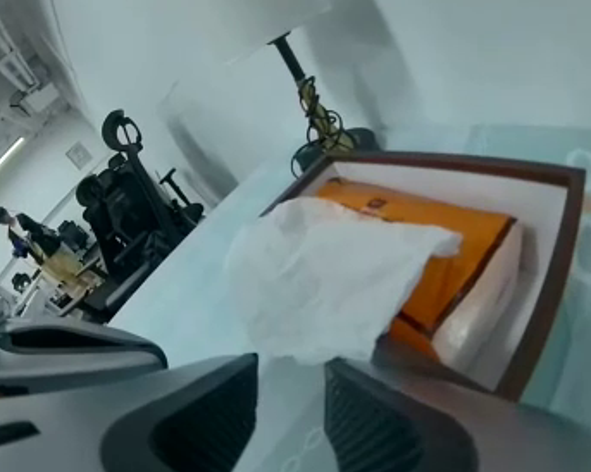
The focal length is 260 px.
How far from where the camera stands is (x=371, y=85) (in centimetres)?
37.8

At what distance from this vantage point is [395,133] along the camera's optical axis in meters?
0.398

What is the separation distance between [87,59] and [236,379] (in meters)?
2.410

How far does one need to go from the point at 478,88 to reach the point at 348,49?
0.665ft

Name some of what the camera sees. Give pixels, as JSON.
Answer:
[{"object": "tissue box", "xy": [550, 288]}]

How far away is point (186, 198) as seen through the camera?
1970 mm

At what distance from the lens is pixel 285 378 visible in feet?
0.695

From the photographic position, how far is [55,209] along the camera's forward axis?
12.859 feet

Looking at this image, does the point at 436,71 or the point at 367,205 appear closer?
the point at 367,205

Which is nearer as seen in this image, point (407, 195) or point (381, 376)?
point (381, 376)

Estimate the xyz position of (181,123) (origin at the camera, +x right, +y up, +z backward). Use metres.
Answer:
(-0.517, 0.511, -1.069)

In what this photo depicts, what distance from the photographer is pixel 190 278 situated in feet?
1.367

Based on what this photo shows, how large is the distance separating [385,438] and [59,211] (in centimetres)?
603.6

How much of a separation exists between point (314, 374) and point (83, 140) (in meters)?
6.037

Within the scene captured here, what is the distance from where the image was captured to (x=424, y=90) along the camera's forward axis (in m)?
0.325

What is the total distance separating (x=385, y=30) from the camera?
0.960 ft

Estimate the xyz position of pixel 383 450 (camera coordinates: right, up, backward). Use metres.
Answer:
(0.026, -0.065, -0.064)

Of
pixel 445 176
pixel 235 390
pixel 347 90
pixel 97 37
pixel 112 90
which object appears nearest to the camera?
pixel 235 390
